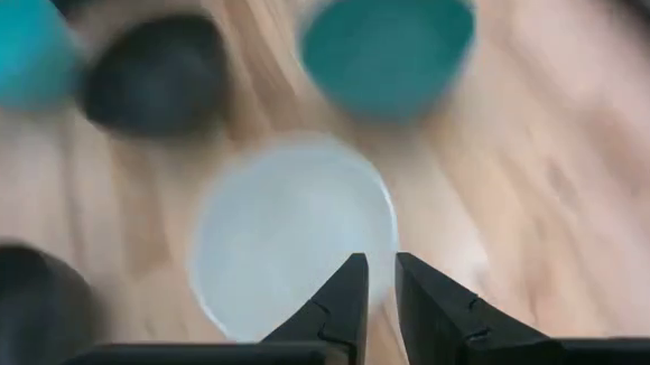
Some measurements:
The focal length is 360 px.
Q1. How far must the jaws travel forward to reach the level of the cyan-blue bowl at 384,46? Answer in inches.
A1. ~12 inches

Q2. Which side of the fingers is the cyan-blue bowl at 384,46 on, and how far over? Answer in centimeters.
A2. 3 centimeters right

